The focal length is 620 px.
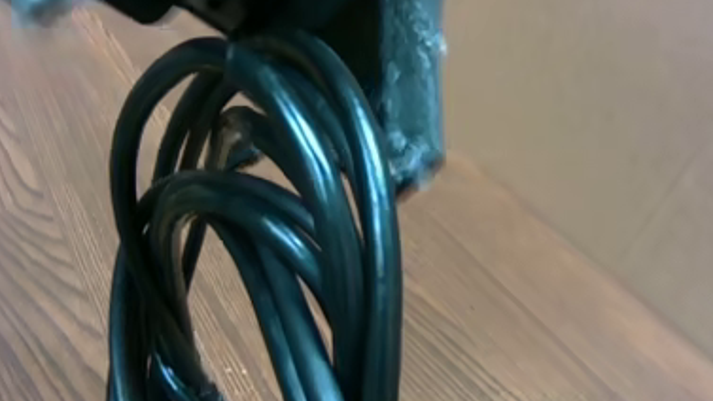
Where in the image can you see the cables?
(280, 248)

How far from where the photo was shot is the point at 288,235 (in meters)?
0.094

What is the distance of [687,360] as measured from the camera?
60.2cm

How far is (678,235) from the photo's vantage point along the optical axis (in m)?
0.639

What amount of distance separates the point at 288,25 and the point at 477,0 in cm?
72.0

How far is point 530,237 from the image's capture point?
2.351 feet

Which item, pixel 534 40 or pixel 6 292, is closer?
pixel 6 292

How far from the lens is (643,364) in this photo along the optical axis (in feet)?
1.889

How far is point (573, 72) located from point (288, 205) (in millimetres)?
701

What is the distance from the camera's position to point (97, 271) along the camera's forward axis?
47.8 centimetres

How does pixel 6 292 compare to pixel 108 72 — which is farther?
pixel 108 72

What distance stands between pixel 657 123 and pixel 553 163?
0.441 ft

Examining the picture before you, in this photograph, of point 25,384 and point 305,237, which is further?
point 25,384

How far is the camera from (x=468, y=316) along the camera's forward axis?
0.560m

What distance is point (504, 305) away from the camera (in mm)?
590

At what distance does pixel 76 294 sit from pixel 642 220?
56.8 cm

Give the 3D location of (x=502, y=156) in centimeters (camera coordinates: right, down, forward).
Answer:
(19.3, -5.8, 81.6)

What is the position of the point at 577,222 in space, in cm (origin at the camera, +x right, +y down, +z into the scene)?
(26.7, 2.7, 73.4)
